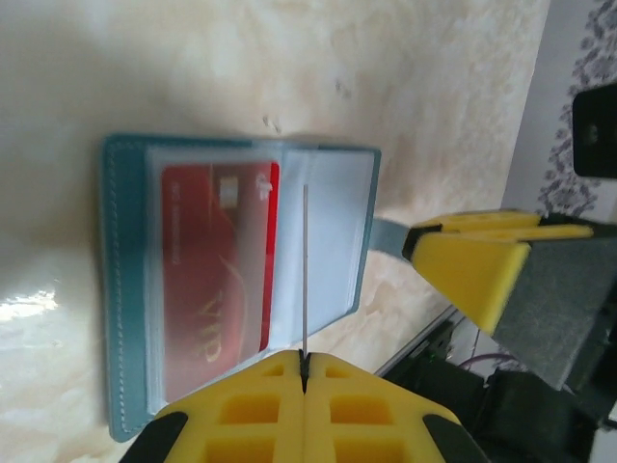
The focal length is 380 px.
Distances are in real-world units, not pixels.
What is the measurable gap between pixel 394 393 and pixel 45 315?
0.099m

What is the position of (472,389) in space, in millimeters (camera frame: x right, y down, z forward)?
(159, 144, 350)

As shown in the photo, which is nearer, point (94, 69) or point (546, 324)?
point (94, 69)

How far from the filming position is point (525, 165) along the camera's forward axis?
1.835ft

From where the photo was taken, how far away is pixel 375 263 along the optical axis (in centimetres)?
26.8

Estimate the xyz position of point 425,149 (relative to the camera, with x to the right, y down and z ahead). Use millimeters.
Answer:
(93, -64, 286)

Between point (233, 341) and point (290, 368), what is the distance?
0.274 feet

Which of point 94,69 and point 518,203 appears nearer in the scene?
point 94,69

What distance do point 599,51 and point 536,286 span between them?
0.540 metres

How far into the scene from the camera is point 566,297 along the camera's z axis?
0.130m

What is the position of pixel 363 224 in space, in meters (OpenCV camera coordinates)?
(0.036, -0.006, 0.223)

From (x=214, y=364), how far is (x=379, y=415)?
98 millimetres

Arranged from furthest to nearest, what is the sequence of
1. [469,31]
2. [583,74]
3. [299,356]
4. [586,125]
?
[583,74] → [469,31] → [586,125] → [299,356]

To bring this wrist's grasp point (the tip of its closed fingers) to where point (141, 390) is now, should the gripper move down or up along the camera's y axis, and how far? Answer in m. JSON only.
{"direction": "down", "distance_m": 0.019}

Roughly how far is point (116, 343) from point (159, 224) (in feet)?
0.132

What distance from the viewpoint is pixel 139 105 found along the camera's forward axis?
0.114 meters

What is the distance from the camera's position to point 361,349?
288 mm

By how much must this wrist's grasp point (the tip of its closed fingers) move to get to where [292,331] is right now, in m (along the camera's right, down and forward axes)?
(-0.006, 0.016, 0.103)

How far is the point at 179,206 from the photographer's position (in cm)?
12.2

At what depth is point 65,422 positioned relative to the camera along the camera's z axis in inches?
4.74

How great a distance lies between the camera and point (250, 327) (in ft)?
0.540

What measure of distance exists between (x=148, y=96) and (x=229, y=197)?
0.042 metres

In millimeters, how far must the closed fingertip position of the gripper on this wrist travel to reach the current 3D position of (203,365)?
70

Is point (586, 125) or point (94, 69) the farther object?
point (586, 125)

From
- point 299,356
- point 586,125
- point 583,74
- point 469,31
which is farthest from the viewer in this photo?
point 583,74

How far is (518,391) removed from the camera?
1.066ft

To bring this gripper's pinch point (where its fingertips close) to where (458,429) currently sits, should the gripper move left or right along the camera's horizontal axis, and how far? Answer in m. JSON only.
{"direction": "right", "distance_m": 0.024}
